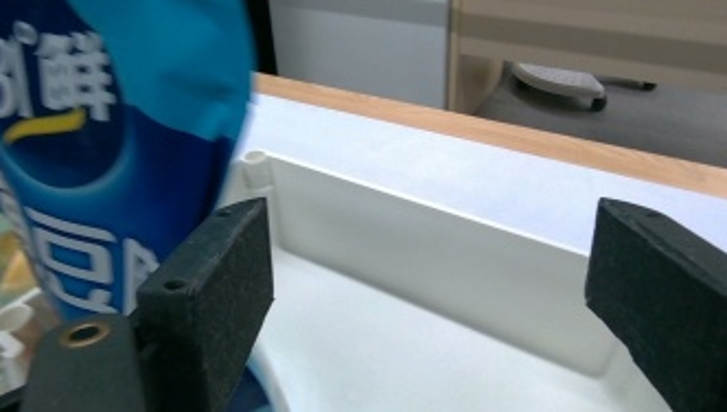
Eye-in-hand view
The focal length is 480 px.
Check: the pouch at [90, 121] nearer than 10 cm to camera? No
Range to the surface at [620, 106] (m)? 1.85 m
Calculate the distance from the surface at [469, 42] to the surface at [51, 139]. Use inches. 60 in
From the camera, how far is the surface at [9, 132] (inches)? 6 in
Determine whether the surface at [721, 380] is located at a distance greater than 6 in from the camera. No
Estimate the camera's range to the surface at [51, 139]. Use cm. 16 cm
